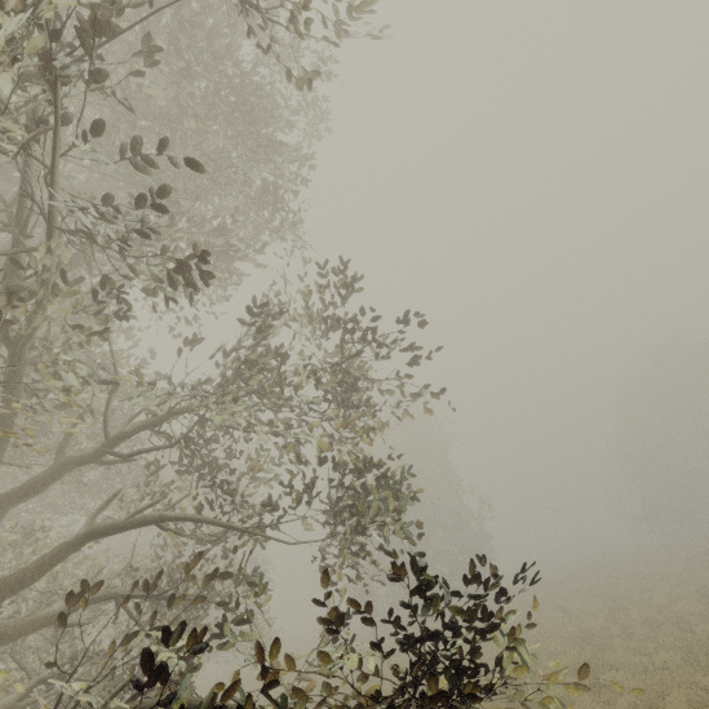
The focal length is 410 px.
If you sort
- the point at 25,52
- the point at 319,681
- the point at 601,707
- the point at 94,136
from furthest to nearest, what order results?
the point at 319,681, the point at 601,707, the point at 94,136, the point at 25,52

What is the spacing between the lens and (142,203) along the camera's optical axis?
11.9 ft

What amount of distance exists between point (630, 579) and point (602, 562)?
714 inches

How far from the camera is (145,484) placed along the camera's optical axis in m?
7.74

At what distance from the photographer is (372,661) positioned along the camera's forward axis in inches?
133

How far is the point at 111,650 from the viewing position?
417 cm

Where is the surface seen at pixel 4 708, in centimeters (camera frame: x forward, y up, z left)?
(523, -464, 459)

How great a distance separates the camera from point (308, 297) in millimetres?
5634

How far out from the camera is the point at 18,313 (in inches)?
145

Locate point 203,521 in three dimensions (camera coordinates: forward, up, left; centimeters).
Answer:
(592, -243, 221)

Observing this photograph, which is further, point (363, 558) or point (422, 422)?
point (422, 422)

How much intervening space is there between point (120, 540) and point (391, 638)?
55.1 feet

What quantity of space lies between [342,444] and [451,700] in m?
3.15

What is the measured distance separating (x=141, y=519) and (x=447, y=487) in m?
31.3

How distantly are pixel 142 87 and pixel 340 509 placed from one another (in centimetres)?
815

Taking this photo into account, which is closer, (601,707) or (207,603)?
(207,603)

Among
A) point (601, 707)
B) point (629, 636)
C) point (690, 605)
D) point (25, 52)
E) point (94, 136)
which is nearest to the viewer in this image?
point (25, 52)

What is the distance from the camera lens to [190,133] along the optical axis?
7567 mm

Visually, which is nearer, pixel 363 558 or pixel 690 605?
pixel 363 558
